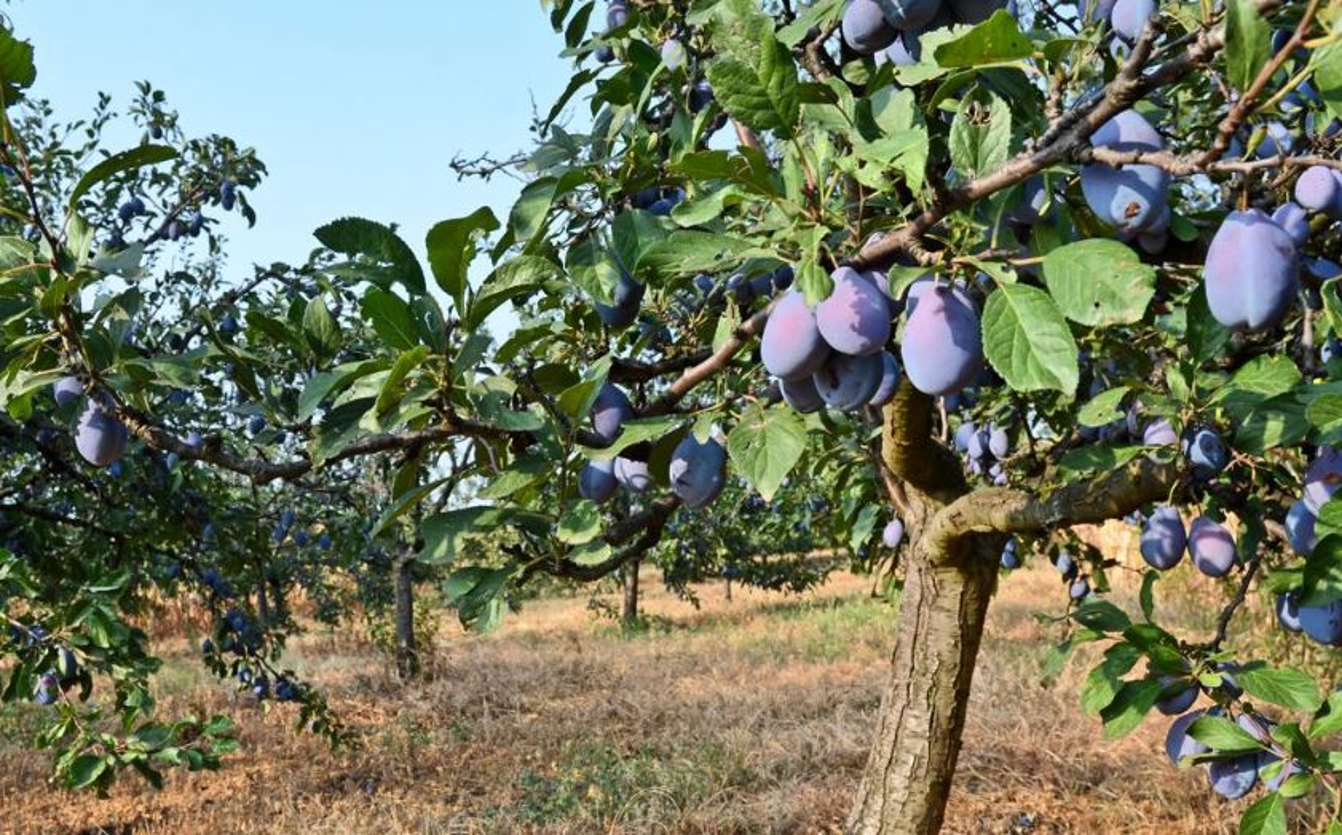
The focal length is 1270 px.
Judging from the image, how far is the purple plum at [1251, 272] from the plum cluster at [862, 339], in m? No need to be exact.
The distance separating the purple plum at [1251, 272] and the plum cluster at [862, 339] is roughly 0.17 meters.
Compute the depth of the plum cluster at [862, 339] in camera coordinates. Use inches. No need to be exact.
The plum cluster at [862, 339] is at a depth of 23 inches.
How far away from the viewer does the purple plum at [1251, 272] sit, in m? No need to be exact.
Measured from the camera, the purple plum at [1251, 272] is 0.56 meters away.
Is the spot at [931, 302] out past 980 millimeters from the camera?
No.
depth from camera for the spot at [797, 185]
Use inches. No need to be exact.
The depth of the spot at [797, 185] is 24 inches.
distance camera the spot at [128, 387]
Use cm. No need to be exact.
Seen from the camera, the spot at [128, 387] lies at a depth of 78 centimeters.
